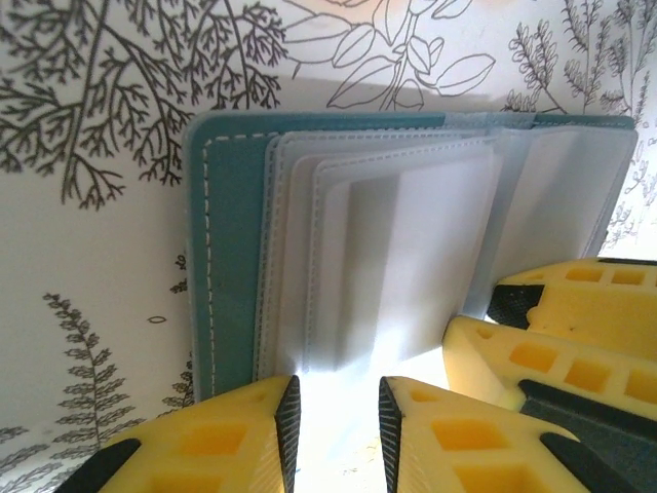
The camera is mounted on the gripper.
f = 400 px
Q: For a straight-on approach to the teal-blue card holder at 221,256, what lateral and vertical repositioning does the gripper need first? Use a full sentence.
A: To center the teal-blue card holder at 221,256 on the tool axis, the gripper moves 21 millimeters left and 39 millimeters up.
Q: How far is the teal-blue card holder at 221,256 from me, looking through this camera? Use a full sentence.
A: The z-distance from the camera to the teal-blue card holder at 221,256 is 71 millimeters.
